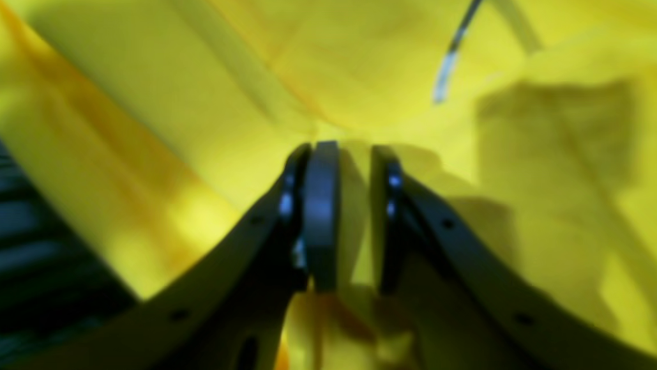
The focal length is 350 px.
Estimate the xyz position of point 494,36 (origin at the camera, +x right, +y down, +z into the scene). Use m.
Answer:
(0.054, -0.049, 0.112)

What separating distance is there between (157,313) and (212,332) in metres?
0.010

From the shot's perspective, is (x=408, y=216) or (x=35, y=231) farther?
(x=35, y=231)

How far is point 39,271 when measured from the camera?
20.0 cm

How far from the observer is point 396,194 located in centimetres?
9.2

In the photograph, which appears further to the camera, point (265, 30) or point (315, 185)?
point (265, 30)

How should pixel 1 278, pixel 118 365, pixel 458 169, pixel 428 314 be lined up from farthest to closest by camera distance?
1. pixel 1 278
2. pixel 458 169
3. pixel 428 314
4. pixel 118 365

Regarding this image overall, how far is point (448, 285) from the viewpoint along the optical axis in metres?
0.068

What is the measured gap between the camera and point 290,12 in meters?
0.130

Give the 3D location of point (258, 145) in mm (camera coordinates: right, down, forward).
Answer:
(-26, -15, 132)

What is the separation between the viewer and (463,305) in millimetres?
63

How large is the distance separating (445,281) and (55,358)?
0.064 meters

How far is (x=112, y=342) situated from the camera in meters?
0.052

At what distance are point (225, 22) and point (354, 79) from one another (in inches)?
2.14

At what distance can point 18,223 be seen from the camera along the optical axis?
195 millimetres

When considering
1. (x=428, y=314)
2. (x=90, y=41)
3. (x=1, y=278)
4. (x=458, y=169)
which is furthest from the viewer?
(x=1, y=278)

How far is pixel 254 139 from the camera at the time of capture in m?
0.133

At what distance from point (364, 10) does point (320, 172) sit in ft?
0.218

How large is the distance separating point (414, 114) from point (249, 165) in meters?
0.063

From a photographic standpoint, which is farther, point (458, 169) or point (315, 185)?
point (458, 169)

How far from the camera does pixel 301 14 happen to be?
0.129m

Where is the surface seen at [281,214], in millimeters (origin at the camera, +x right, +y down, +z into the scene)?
(-11, 7, 88)

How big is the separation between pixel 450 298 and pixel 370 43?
92 millimetres
